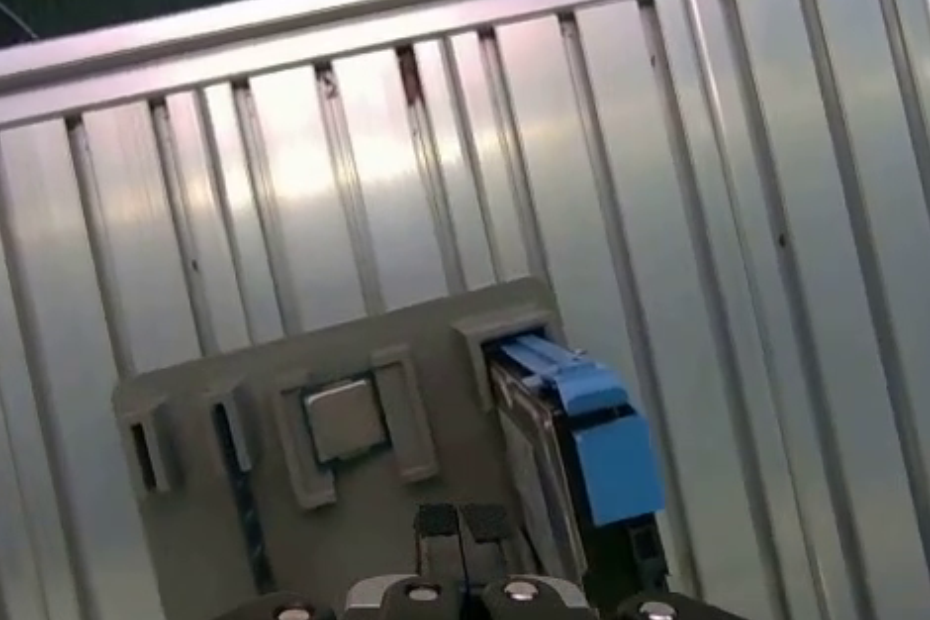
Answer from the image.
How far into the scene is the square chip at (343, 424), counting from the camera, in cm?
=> Around 35.1 centimeters
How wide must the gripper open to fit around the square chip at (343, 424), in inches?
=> Around 1.2 inches
